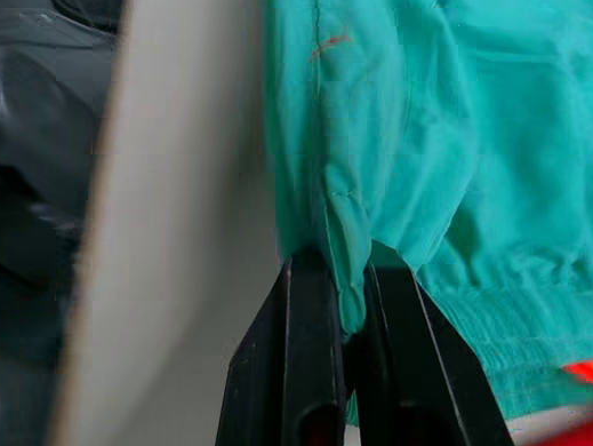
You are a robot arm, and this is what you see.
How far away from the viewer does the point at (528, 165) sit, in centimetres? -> The depth is 16.0 cm.
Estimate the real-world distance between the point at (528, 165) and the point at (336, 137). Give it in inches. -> Somewhere around 4.0 in.
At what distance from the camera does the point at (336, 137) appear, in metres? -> The point at (336, 137) sits about 0.093 m away.
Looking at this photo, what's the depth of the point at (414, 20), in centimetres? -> The point at (414, 20) sits about 15.7 cm away.
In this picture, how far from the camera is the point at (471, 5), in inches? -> Its depth is about 7.7 in.
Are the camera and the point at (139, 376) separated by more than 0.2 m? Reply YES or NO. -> NO
